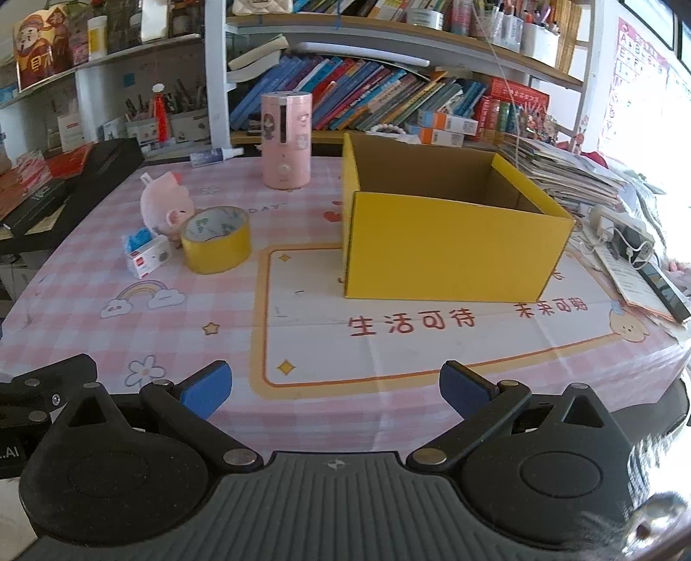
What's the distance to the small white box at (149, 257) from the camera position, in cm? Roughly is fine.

33

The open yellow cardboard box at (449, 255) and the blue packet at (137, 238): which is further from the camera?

blue packet

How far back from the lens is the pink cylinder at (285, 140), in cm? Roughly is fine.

47

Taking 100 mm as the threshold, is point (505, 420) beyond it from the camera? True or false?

False.

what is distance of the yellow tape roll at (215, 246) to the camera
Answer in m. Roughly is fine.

0.33

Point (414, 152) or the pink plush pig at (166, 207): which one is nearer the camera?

pink plush pig at (166, 207)

